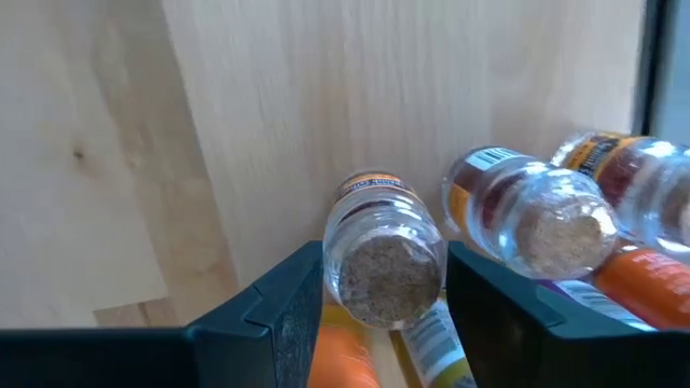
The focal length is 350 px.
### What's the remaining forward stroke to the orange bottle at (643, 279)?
1.2 in

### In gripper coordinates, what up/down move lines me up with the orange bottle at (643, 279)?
1.2 in down

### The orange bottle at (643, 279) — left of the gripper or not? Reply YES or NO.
NO

